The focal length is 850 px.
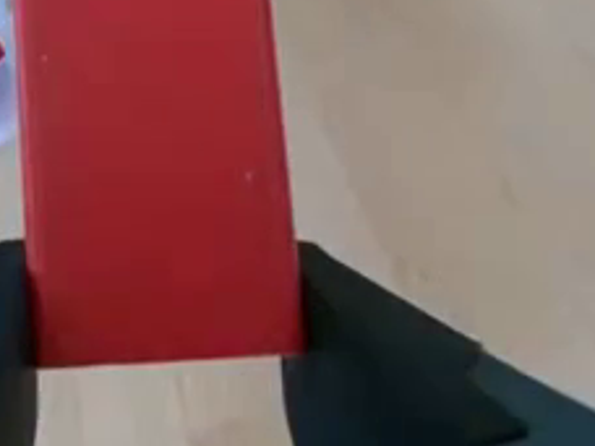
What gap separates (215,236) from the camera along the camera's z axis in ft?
0.280

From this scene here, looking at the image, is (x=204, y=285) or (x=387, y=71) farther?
(x=387, y=71)

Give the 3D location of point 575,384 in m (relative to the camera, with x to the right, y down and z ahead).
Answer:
(0.079, 0.047, 0.284)

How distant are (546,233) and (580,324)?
1.31 inches

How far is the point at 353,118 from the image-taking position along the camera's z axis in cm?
36.6

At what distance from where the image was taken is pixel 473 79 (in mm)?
351

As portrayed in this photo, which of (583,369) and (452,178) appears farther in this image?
(452,178)

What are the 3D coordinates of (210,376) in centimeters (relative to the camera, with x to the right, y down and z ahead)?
(-3.5, 5.9, 33.5)

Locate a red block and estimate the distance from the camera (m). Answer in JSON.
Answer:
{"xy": [142, 97], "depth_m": 0.084}

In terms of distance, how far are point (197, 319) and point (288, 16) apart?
345 millimetres

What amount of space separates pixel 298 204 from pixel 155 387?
9.4 cm

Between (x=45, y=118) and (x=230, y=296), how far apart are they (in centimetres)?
2.6

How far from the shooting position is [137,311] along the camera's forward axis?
3.28 inches

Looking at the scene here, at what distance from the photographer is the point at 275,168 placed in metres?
0.087

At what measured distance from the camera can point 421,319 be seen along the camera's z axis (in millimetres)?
85

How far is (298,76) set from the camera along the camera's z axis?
39.0cm

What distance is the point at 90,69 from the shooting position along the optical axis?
0.084 metres
